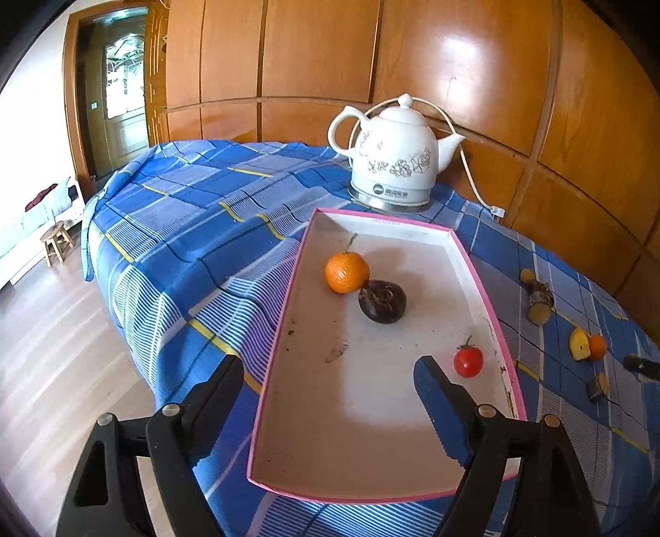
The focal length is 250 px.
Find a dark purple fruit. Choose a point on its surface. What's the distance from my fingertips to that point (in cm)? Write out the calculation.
Where the fingertips would meet: pixel (327, 354), depth ≈ 13.1 cm
Dark purple fruit: pixel (381, 305), depth ≈ 20.4 cm
Forward = object depth - fingertip depth = 20.4 - 13.1 = 7.3 cm
Right of the fingertips ≈ 4.4 cm
Down from the fingertips ≈ -2.0 cm
Total distance = √(forward² + right² + down²) = √(7.3² + 4.4² + (-2.0)²) = 8.8 cm
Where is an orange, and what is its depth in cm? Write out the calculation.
Pixel: (346, 272)
Edges: (326, 282), (365, 261)
Size in the image = √((365 - 326)² + (282 - 261)²) = 44 px
Physical size ≈ 4.0 cm
Distance = focal length · physical size / size in the image = 250 · 4.0 / 44 = 22.7 cm
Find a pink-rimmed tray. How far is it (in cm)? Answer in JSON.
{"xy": [284, 330], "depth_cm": 19.1}
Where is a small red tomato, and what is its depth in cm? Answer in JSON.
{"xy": [468, 361], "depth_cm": 17.3}
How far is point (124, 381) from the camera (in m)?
0.611
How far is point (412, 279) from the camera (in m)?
0.267
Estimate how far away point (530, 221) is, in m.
0.413
